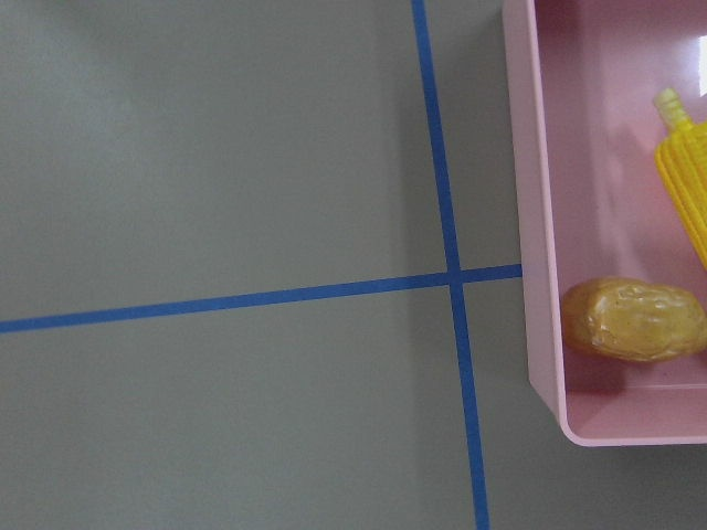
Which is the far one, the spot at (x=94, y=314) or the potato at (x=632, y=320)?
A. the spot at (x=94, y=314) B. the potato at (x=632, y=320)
A
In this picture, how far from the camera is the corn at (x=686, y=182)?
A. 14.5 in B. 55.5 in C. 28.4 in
A
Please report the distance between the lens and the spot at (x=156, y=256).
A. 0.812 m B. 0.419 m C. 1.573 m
B
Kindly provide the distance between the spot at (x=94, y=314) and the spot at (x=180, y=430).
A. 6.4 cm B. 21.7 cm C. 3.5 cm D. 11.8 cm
D
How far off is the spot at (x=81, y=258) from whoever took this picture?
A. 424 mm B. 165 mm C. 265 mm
A
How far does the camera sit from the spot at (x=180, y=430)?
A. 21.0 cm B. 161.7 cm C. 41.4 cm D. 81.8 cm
C
